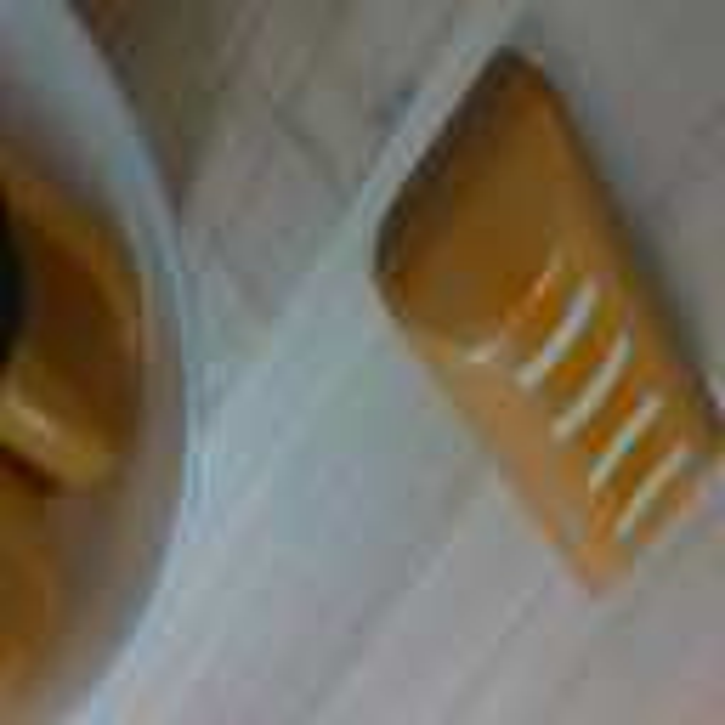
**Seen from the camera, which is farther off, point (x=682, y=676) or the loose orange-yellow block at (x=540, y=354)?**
Point (x=682, y=676)

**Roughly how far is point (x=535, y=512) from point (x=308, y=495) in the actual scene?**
5.8 centimetres

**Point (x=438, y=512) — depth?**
18.9 centimetres

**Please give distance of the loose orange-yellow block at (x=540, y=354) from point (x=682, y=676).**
12.0 centimetres

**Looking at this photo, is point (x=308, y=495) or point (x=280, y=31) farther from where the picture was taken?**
Point (x=308, y=495)

